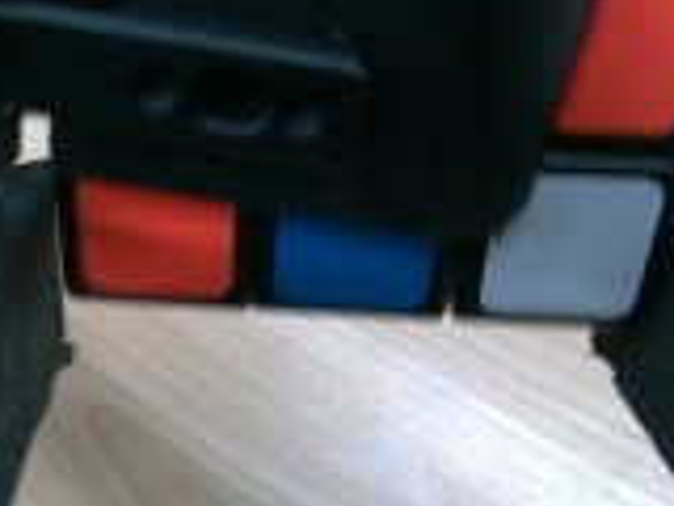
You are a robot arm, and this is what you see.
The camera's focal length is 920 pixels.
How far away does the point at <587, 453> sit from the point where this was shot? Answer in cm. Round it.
18
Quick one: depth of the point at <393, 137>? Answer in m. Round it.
0.07
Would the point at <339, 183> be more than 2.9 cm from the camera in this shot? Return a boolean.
True
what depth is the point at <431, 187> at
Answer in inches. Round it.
3
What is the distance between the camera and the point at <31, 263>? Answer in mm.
81
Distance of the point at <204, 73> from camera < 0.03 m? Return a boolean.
False
